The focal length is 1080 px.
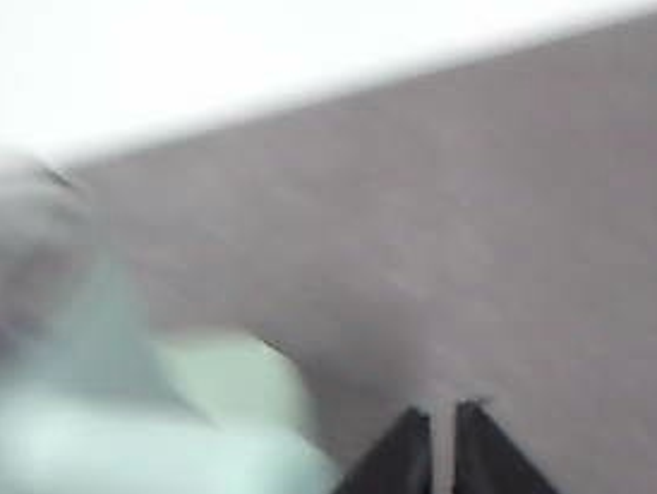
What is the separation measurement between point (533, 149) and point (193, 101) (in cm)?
30.5

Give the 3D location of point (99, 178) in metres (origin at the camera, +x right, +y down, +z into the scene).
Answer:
(-0.157, -0.048, 0.765)

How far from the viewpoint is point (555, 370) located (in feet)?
1.36

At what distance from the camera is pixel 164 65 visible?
2.567 feet

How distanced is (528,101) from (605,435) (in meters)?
0.30

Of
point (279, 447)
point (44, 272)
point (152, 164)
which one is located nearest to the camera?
point (279, 447)

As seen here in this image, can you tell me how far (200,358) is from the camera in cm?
40.6

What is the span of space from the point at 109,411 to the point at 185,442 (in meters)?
0.03

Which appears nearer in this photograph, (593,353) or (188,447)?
(188,447)

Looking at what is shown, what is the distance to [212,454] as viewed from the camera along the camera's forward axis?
0.24 meters

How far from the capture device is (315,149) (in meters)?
0.68

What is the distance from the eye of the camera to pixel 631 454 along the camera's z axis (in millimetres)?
361

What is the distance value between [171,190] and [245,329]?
205 mm

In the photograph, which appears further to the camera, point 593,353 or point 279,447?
point 593,353

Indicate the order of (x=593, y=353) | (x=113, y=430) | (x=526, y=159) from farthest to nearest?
(x=526, y=159), (x=593, y=353), (x=113, y=430)

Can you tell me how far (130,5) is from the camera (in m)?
0.76

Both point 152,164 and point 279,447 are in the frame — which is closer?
point 279,447

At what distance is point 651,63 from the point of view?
2.034 feet

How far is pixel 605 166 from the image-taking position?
534 mm

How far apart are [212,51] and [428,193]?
260mm

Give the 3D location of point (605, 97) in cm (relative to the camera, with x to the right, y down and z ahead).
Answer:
(15.8, -8.6, 60.2)

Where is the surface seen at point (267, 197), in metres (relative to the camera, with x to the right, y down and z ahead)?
(-0.036, -0.029, 0.641)

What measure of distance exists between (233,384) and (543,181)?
0.23m
